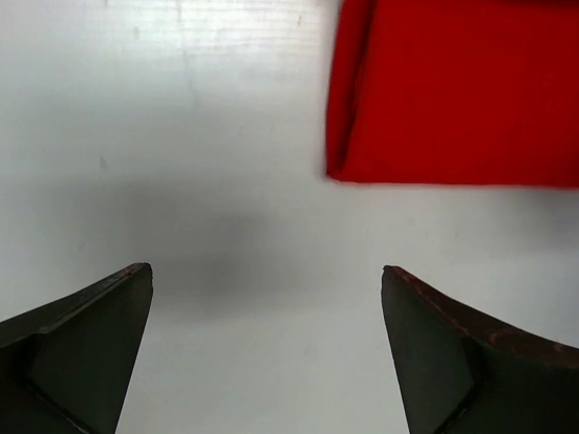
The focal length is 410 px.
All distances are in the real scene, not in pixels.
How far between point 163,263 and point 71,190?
0.07 m

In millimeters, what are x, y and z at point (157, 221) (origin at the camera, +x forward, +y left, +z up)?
(246, 79, -3)

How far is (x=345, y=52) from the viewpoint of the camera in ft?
0.76

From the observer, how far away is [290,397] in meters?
0.31

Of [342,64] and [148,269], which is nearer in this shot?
[148,269]

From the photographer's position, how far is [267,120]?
242mm

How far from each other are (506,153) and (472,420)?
0.23 m

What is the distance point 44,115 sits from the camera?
0.21 meters

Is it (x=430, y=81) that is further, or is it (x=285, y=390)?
(x=285, y=390)

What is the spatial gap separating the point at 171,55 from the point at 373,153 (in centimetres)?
12.7

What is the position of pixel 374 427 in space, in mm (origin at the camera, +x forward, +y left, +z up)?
(347, -73, -180)

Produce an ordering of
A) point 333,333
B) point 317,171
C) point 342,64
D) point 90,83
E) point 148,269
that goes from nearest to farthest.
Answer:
point 148,269 < point 90,83 < point 342,64 < point 317,171 < point 333,333

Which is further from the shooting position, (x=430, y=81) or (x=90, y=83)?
(x=430, y=81)

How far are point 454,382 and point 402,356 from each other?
0.04m

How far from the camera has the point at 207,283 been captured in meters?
0.27

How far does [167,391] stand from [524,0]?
13.13 inches

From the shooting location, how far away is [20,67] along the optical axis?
204 mm

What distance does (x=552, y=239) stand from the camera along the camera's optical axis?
323 millimetres

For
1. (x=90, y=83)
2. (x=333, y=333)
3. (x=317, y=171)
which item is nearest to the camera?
(x=90, y=83)

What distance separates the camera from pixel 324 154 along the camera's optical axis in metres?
0.26

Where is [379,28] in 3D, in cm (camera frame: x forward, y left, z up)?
(22.3, -4.8, 10.1)

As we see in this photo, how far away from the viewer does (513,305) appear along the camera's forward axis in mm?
336

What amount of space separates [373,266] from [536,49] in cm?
16.6
